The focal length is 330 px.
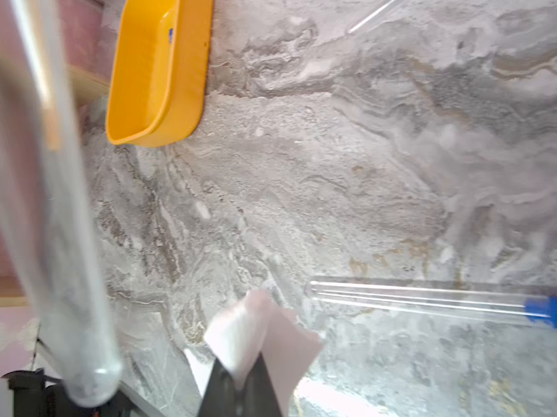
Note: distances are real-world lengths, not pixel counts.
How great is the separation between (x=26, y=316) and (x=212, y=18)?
27.16 inches

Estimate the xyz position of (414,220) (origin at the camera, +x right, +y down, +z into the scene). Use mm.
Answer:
(94, 7, 250)

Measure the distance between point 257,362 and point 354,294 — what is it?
19.0 cm

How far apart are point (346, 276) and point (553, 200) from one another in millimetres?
133

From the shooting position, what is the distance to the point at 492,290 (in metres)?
0.221

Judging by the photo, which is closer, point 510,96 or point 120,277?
point 510,96

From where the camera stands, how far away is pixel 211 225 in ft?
1.241

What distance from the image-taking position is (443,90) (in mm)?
248

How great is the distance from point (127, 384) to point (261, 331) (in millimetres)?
452

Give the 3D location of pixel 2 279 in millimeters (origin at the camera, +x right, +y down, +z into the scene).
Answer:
(-545, 132, 582)

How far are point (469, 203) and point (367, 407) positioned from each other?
0.493 feet

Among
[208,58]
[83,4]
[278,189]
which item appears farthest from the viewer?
[83,4]

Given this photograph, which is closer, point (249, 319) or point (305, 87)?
point (249, 319)

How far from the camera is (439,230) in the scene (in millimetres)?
240

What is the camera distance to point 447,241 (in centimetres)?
23.7

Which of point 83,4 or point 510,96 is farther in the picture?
point 83,4

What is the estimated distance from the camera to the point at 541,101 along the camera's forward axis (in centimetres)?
21.6

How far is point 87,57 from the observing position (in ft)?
2.361

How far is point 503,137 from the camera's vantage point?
0.225m

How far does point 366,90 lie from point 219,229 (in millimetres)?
203

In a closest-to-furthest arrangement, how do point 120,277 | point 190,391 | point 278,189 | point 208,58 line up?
1. point 278,189
2. point 190,391
3. point 208,58
4. point 120,277

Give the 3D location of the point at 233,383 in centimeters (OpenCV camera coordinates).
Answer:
(-1.2, 4.1, 8.4)

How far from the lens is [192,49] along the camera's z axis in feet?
1.270
